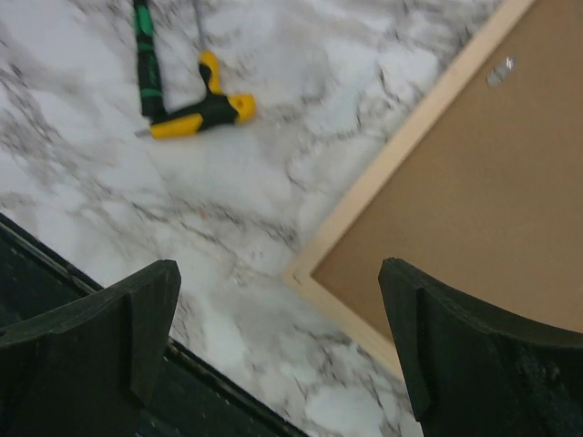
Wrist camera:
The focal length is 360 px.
How much more forward travel do the fingers need to be level with the clamped screwdriver at (217, 109) (inches)? Leave out the unit.
Answer: 5.4
does the gripper need to shift left to line up with the board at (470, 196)
Reply YES or NO.
Answer: NO
How much lateral travel brings the tool tip in line with the clamped screwdriver at (217, 109) (inches)? Leave out the unit. Count right as positive.
Answer: -1.8
After a 2 inches push forward along its pointing axis, is the end effector still shy of the board? Reply YES or NO.
Answer: YES
